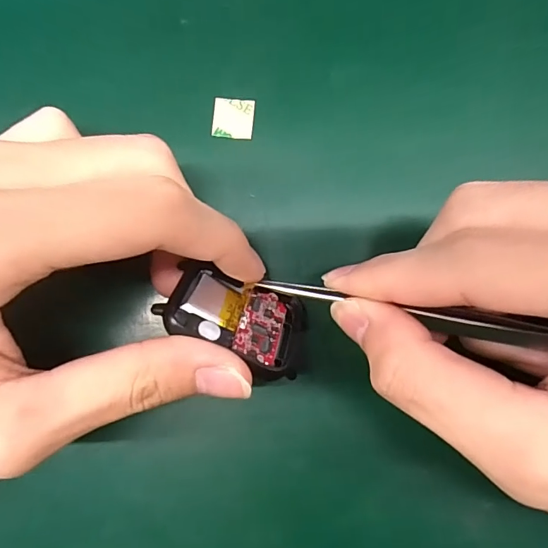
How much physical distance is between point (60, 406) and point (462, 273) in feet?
0.36

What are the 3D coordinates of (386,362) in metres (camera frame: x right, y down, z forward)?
(0.031, 0.024, 0.120)

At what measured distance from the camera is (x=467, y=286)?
0.358 feet

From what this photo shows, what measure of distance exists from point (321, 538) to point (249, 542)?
0.085 ft

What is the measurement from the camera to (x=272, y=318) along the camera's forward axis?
0.497 feet

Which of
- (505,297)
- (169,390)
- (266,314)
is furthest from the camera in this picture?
(266,314)

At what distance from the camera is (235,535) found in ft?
0.52

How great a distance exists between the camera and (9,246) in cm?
9.8

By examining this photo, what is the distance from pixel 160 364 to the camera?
122mm

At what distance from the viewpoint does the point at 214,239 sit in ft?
0.42

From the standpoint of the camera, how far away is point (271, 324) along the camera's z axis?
15.0 centimetres

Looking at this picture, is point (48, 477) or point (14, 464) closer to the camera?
point (14, 464)

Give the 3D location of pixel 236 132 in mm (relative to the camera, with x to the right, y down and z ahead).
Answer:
(-15, -54, 169)

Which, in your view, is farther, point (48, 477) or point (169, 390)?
point (48, 477)

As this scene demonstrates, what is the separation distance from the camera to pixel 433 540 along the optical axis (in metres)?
0.15

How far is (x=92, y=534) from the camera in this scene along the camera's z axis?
16.2cm

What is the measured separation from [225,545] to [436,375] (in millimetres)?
102

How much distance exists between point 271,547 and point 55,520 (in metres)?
0.08

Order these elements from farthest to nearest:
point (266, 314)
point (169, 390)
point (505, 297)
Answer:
1. point (266, 314)
2. point (169, 390)
3. point (505, 297)

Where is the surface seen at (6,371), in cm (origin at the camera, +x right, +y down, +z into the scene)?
(-7.0, 2.6, 11.6)

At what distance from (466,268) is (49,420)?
113 mm

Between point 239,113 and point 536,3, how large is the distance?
14.1 cm

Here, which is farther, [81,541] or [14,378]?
[81,541]
